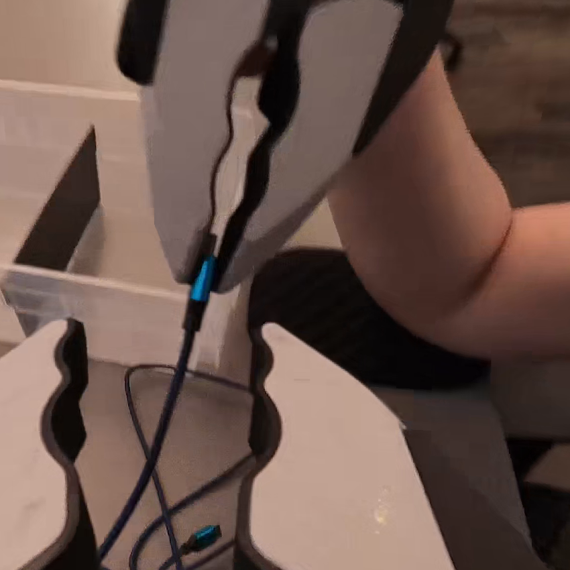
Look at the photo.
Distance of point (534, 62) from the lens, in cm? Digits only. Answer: 246.9
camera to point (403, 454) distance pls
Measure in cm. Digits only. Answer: 9.0
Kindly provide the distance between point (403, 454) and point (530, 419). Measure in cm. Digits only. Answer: 51.6
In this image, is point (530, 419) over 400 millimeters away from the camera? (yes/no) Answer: yes
